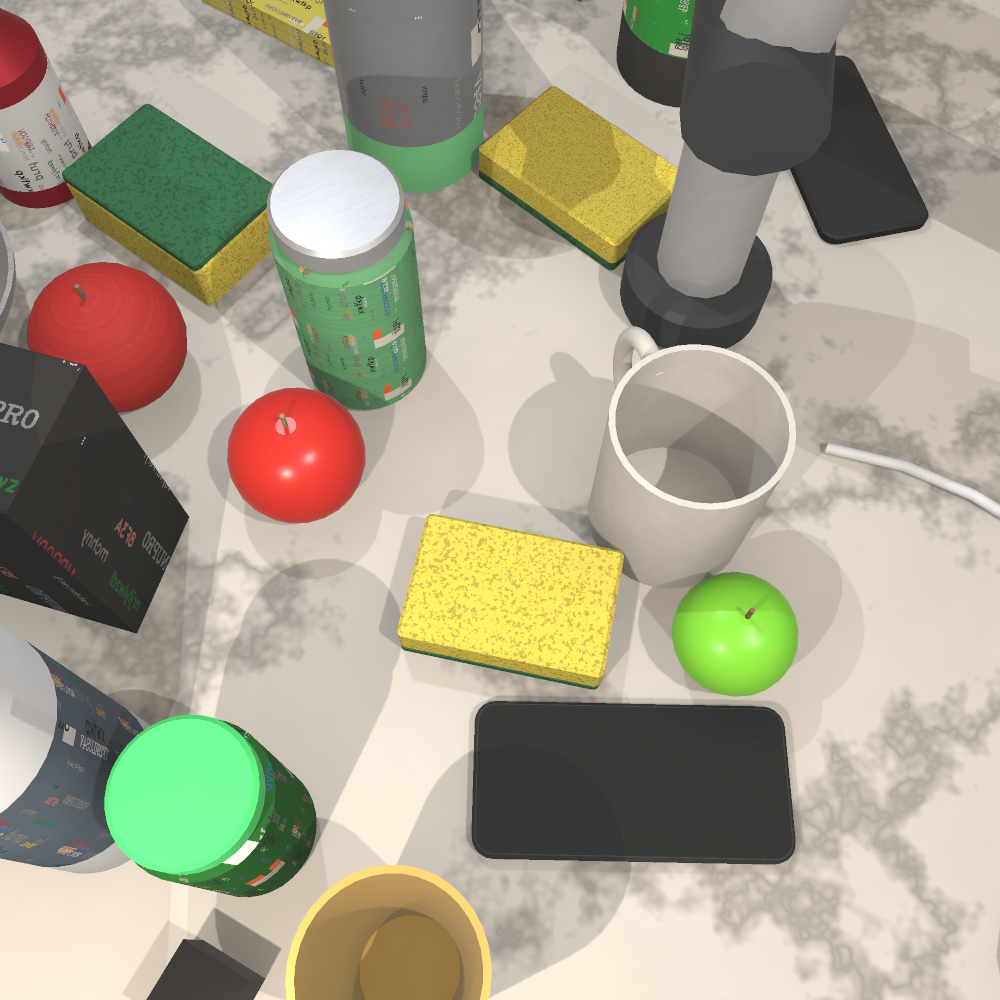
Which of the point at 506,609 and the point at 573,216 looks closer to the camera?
the point at 506,609

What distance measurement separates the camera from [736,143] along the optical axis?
17.72 inches

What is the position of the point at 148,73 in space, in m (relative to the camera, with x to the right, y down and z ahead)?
(-0.236, -0.286, 0.684)

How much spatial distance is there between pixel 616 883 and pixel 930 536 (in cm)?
25.1

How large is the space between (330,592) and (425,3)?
1.006 ft

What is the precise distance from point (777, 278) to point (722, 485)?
0.488 ft

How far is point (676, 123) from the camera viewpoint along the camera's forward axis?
0.67m

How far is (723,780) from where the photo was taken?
1.606ft

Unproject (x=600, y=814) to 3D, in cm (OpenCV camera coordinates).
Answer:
(4.8, 14.9, 48.2)

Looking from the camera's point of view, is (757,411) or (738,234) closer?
(757,411)

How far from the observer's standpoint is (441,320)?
1.985 feet

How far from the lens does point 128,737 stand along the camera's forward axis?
0.43 metres

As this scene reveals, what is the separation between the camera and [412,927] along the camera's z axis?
465 millimetres

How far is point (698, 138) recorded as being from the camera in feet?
1.48

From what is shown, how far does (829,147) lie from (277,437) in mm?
405

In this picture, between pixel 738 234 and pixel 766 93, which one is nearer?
pixel 766 93

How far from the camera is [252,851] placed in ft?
1.25
